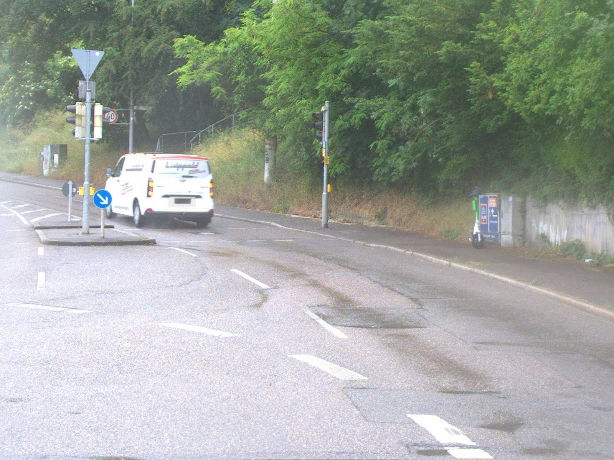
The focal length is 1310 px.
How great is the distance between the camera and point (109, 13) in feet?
179

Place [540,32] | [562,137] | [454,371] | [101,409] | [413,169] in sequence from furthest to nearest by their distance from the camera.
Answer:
1. [413,169]
2. [562,137]
3. [540,32]
4. [454,371]
5. [101,409]

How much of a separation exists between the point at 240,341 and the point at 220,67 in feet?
97.1

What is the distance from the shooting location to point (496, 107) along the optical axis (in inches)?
1039

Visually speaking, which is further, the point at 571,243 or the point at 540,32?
the point at 571,243

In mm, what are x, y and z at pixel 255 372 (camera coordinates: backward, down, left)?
(-11339, 1222, 442)

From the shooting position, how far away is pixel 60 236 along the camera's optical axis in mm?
29306

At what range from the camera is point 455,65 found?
26390mm

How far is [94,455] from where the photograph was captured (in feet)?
25.9

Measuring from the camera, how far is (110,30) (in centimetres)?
5341

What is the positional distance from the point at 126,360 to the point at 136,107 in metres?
45.6

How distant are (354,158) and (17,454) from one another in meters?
29.1

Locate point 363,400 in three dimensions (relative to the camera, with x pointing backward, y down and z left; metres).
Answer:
(-9.96, 1.28, -0.43)

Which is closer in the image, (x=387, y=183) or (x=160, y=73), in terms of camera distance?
(x=387, y=183)

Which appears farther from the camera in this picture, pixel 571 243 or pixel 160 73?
pixel 160 73

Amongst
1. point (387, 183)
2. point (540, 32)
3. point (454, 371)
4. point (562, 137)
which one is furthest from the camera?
point (387, 183)

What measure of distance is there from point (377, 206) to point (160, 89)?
18.4 meters

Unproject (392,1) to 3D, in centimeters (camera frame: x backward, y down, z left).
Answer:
(-3172, -549, -205)

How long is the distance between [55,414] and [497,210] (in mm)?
20336

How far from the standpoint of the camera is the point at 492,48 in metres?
26.4

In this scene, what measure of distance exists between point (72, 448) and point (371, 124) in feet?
90.8

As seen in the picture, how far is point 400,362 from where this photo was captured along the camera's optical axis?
12013 millimetres

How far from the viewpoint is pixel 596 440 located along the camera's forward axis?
869 cm
